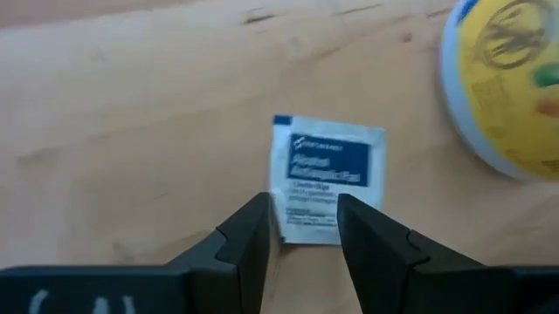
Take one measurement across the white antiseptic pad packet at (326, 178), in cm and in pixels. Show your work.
True size ≈ 5.1 cm
Edge pixels: (322, 243), (330, 121)
Apparent size = √((330 - 322)² + (243 - 121)²) = 122 px
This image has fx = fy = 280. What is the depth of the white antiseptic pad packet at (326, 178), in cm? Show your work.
Distance = focal length × true size / apparent size = 280 × 5.1 / 122 = 11.7 cm
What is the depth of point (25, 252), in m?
0.090
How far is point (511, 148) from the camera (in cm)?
11.8
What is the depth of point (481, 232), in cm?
13.5
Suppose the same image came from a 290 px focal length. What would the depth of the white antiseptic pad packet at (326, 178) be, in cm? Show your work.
Distance = focal length × true size / apparent size = 290 × 5.1 / 122 = 12.1 cm
